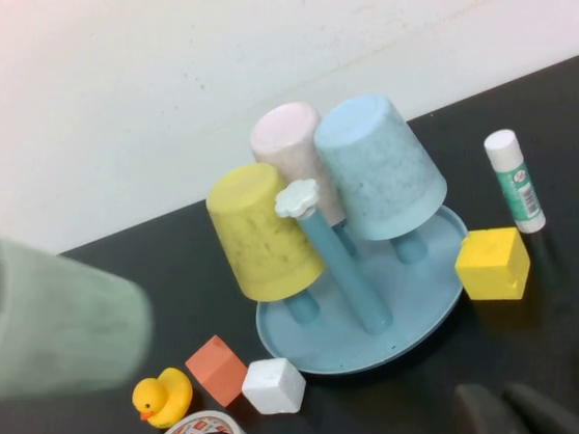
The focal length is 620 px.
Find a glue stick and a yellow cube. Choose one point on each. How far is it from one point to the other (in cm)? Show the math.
Glue stick: pixel (501, 145), depth: about 40.3 cm
Yellow cube: pixel (492, 265), depth: about 39.4 cm
Difference in the image plane: about 7.7 cm
Depth difference = 40.3 - 39.4 = 0.9 cm
Distance = sqrt(difference in the image plane^2 + depth difference^2) = sqrt(7.7^2 + 0.9^2) = 7.8 cm
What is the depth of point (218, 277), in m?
0.598
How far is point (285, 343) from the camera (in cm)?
47.7
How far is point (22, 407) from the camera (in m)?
0.627
